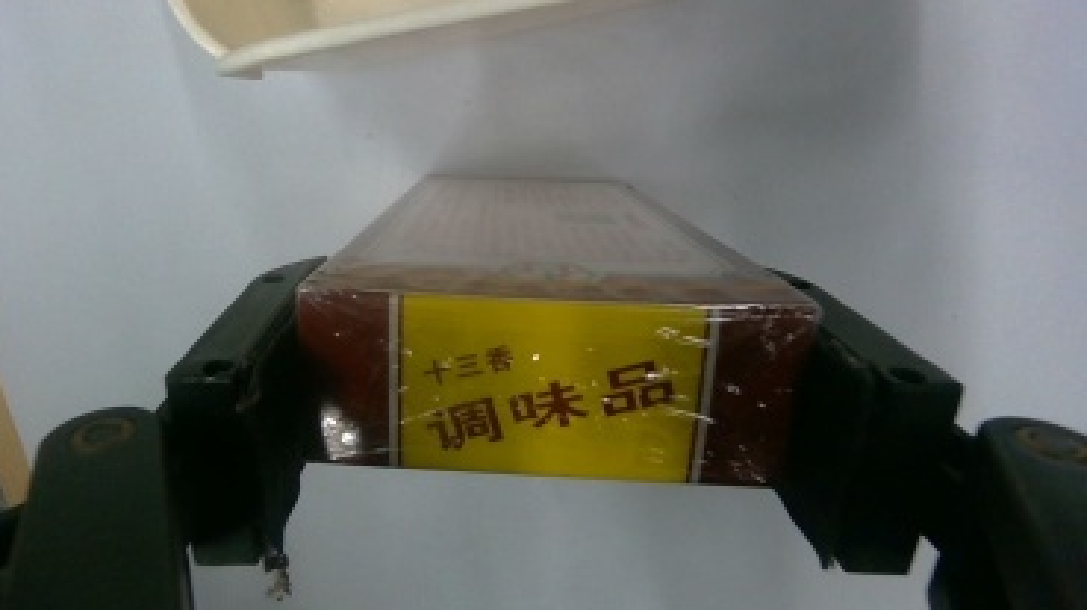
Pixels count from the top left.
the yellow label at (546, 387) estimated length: 0.036 meters
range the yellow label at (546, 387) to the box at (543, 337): 0.006 meters
